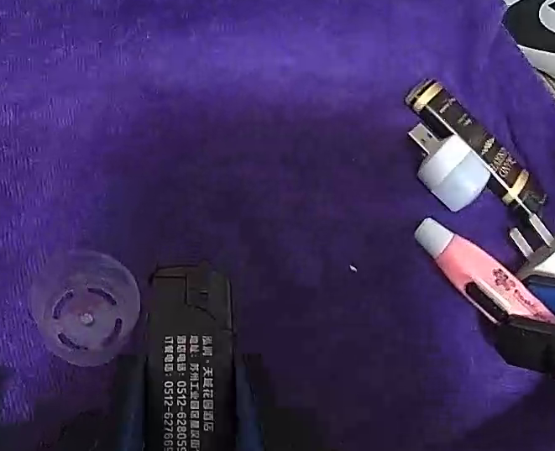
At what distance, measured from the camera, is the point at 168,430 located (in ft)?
0.352

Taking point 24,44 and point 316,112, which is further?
point 316,112

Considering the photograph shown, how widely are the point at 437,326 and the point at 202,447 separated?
98 mm

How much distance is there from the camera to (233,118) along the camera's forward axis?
182 millimetres

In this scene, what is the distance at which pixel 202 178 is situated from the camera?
0.166 meters

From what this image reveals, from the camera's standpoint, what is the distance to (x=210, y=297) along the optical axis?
125 mm

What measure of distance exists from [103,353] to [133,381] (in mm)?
30

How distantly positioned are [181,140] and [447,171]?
0.097 m

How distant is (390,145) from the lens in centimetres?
20.3

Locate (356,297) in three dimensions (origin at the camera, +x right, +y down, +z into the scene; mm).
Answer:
(26, 23, 165)

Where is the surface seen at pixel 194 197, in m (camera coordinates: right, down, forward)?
(-0.026, -0.009, 0.162)

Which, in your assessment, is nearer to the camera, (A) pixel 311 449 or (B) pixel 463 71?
(A) pixel 311 449

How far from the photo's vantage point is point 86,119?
161mm

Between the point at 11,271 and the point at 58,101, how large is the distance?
0.063m

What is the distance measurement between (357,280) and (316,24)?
0.112 metres

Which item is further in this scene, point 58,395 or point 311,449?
point 58,395

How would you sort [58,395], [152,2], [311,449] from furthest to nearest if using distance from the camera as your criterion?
1. [152,2]
2. [58,395]
3. [311,449]

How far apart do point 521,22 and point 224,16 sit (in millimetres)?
178

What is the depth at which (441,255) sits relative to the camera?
0.176 metres

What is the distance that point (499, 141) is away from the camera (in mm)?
234

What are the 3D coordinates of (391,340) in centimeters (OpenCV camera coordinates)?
(3.8, 3.7, 16.3)

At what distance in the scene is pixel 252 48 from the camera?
19.8 centimetres

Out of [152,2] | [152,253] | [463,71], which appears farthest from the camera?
[463,71]
